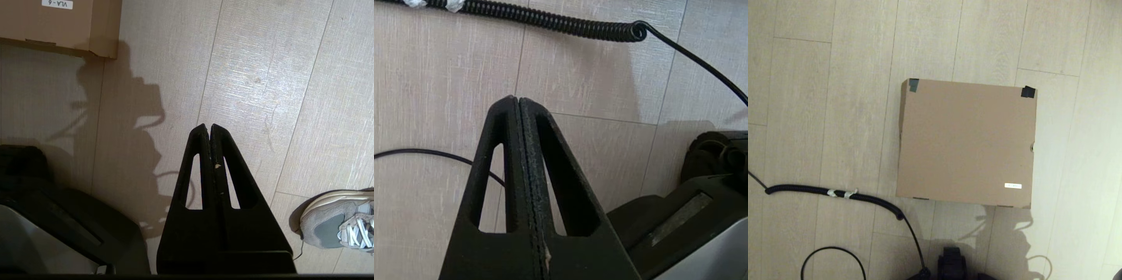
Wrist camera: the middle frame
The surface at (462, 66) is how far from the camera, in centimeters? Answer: 50.3
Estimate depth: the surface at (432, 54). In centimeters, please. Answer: 49.0
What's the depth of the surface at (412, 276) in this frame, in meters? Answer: 0.580
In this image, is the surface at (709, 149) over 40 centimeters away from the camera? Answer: Yes
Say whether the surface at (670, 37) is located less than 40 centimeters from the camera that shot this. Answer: No
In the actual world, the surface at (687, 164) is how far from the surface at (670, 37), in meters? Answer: 0.171
